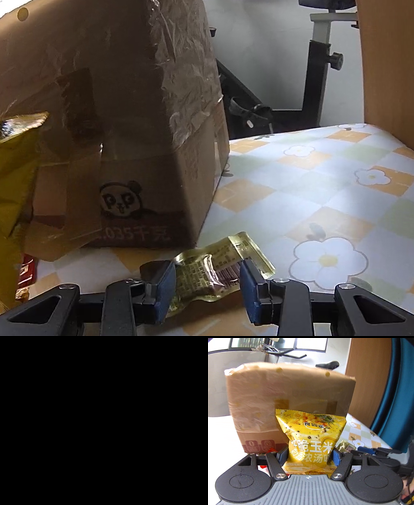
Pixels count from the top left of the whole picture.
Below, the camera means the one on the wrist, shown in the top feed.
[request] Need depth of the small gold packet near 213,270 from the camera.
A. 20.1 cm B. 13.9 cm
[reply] A
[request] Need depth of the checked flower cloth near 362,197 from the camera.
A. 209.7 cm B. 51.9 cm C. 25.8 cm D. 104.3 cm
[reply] C
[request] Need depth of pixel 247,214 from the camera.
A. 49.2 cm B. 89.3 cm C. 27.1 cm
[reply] C
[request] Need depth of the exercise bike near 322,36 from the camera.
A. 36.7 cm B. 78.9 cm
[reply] B
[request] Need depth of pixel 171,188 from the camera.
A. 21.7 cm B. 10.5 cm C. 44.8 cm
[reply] A
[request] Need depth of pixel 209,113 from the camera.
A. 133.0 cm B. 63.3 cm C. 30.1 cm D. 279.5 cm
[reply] C
